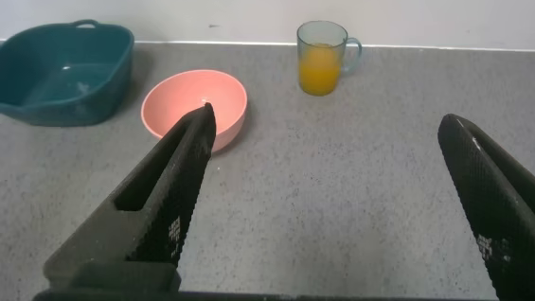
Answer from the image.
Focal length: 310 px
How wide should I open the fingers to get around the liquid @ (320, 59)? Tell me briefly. Around 70 millimetres across.
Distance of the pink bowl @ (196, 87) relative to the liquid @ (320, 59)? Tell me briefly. Close to 206 millimetres.
